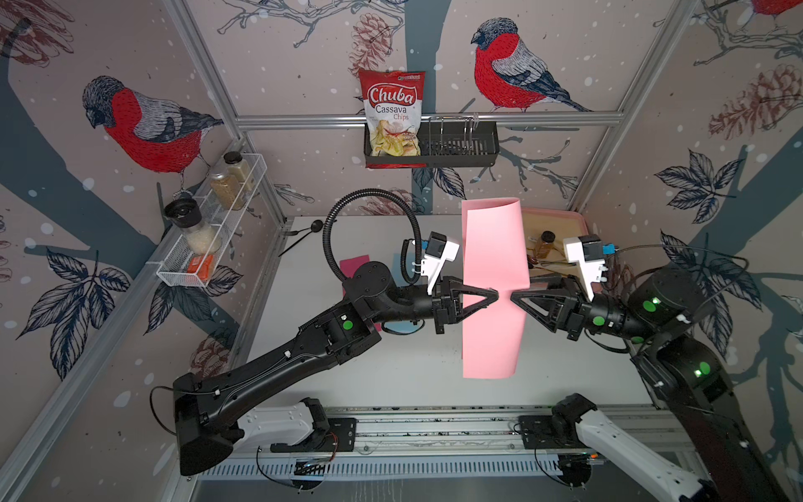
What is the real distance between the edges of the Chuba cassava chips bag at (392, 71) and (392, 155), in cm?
22.6
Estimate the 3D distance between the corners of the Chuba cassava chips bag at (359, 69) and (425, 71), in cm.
18.8
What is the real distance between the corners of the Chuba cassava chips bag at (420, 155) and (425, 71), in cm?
22.6
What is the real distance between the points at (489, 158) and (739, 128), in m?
0.537
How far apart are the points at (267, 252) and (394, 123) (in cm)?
71.3
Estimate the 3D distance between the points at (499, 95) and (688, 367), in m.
0.822
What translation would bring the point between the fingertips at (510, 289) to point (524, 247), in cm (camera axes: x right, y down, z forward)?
0.9, -6.9, -3.7
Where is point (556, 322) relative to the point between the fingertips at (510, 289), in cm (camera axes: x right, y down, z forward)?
5.2, 4.0, -4.9
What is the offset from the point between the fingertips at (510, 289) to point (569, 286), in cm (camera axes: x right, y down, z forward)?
7.8, -1.0, -3.5
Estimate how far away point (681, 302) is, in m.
0.369
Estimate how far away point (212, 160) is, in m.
0.877
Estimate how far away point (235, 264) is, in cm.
98.7
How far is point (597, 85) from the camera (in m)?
0.903
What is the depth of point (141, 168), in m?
0.654
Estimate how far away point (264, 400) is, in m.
0.433
